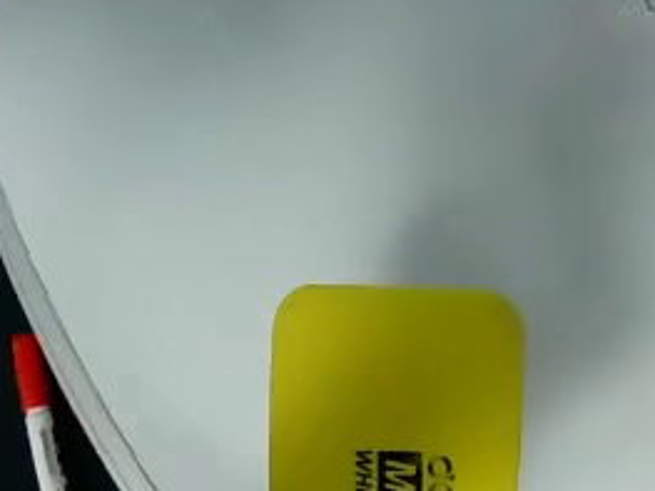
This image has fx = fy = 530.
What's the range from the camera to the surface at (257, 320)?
It's 21.3 cm away.
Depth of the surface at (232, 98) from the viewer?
The surface at (232, 98) sits about 23.6 cm away.
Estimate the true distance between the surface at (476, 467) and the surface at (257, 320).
approx 14.0 cm
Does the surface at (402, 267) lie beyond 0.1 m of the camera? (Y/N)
Y.
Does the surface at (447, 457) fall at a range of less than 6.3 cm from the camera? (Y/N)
N.
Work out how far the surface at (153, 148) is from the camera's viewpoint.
I'd estimate 24.0 cm.
